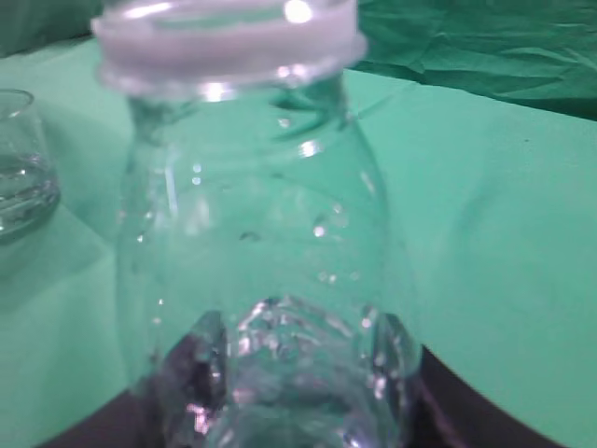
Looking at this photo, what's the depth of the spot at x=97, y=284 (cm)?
About 26.4 centimeters from the camera.

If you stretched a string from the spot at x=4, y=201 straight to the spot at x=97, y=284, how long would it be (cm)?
Estimated: 11.5 centimeters.

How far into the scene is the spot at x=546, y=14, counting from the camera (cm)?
Roughly 41.2 centimeters from the viewpoint.

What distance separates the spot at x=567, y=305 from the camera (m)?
0.221 meters, roughly.

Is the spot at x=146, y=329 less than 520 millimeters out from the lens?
yep

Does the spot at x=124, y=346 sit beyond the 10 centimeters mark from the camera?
yep

